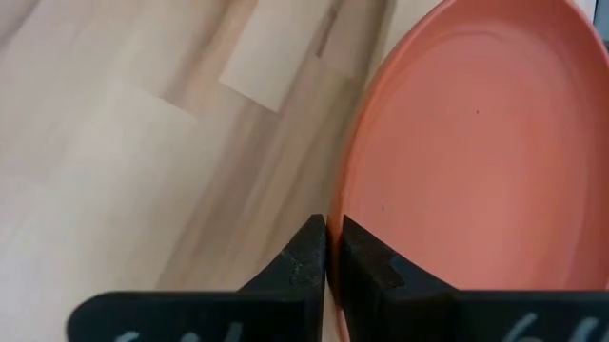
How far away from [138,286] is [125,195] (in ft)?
0.166

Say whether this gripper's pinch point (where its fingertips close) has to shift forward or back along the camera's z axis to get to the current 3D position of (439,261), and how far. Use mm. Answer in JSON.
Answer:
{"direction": "forward", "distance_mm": 32}

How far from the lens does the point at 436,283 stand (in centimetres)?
6.2

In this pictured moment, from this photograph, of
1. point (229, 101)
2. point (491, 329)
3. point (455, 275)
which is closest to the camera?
point (491, 329)

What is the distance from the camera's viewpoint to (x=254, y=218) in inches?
7.63

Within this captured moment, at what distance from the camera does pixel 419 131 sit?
0.132m

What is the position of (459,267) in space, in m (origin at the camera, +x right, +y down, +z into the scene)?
(0.074, 0.045, 0.146)

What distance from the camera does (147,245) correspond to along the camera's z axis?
170 mm

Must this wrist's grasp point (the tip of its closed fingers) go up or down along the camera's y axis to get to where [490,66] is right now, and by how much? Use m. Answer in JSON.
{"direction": "up", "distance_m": 0.068}

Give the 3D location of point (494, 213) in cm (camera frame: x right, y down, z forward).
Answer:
(9.6, 2.1, 15.4)

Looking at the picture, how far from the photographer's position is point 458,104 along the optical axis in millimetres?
140

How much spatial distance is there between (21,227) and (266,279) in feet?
0.522

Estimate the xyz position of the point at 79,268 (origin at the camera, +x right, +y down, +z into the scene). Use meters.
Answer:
(-0.116, 0.050, 0.158)

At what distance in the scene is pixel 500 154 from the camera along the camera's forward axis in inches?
6.03

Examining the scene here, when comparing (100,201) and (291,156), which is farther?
(291,156)

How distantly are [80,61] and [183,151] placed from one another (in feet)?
0.235

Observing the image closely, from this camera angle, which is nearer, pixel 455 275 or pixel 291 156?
pixel 455 275

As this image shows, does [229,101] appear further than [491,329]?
Yes

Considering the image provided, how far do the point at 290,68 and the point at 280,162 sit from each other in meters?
0.066

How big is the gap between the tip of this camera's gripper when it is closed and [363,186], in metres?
0.022

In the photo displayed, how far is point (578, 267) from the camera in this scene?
6.69 inches

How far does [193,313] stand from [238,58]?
0.623 ft

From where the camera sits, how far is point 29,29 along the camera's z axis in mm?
159

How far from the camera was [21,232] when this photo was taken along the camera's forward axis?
0.492 ft

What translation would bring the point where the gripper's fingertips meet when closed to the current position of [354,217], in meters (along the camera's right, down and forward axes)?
(0.009, -0.001, 0.009)

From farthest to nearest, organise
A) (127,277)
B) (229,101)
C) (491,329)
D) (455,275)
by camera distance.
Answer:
(229,101), (127,277), (455,275), (491,329)

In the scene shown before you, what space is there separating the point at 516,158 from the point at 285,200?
13.2 centimetres
